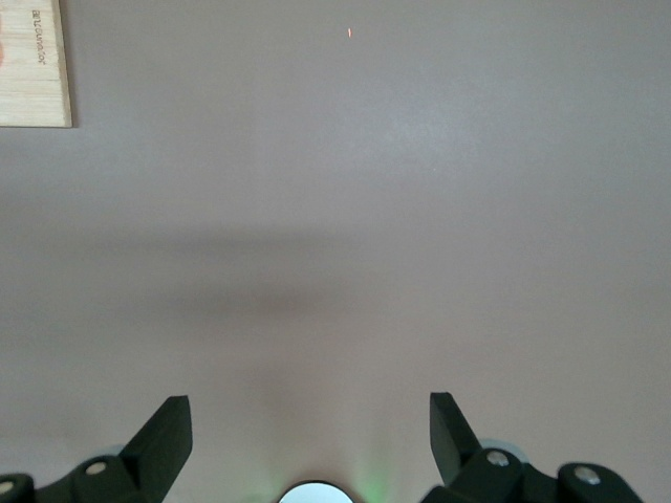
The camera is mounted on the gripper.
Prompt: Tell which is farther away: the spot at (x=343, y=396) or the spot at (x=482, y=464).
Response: The spot at (x=343, y=396).

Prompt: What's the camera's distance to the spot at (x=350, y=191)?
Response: 61.5 cm.

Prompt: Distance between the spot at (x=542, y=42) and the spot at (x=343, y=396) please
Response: 61.9 cm.

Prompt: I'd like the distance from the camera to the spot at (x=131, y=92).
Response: 59.3 cm.

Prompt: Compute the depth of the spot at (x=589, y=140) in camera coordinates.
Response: 59.1 cm.

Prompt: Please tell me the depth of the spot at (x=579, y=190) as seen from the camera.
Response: 60.6 cm.

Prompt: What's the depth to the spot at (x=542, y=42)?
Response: 56.6 cm.

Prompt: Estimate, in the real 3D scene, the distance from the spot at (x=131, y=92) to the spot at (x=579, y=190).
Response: 68.3 cm.

